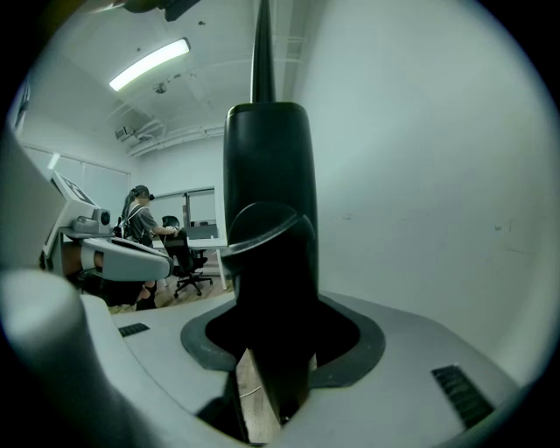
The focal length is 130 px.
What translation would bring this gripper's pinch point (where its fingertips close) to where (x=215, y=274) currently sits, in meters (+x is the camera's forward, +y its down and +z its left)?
(2.406, 1.020, 1.374)

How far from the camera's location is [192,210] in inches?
100.43

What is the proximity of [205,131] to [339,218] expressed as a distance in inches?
110.45

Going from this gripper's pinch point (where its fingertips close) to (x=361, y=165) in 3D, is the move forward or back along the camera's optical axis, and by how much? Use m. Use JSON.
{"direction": "forward", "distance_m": 0.474}

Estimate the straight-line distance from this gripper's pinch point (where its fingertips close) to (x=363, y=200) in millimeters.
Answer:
673

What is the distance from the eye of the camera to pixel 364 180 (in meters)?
0.580

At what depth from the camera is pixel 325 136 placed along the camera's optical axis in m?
0.938

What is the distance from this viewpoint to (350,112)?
0.569m

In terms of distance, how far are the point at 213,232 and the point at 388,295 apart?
2.672m

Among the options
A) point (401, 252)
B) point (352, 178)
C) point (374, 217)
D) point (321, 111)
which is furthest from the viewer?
point (321, 111)

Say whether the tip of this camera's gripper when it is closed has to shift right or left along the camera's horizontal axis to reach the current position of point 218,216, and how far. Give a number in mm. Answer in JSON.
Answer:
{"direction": "left", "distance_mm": 1234}

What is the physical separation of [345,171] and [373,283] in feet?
2.119

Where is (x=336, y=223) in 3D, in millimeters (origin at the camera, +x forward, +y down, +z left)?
(935, 2, -404)

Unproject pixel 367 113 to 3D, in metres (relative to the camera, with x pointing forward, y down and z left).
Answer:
(0.445, -0.513, -0.403)

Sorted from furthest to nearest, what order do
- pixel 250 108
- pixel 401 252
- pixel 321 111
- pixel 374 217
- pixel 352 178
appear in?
pixel 321 111 > pixel 352 178 > pixel 374 217 > pixel 401 252 > pixel 250 108

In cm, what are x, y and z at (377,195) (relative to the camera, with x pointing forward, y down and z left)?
(50.0, -12.1, -42.0)

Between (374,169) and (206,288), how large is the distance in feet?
8.865

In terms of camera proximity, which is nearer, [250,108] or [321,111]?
[250,108]

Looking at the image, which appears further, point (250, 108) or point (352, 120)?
point (352, 120)

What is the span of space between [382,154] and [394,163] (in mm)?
75

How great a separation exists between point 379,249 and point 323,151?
0.911m

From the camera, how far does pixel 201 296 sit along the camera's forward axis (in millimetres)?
1773

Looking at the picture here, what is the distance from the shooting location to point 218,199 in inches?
96.17

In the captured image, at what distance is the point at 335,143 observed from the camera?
808 millimetres

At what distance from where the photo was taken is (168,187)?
237.6 centimetres

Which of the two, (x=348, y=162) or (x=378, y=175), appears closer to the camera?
(x=378, y=175)

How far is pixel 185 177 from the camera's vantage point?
2.380m
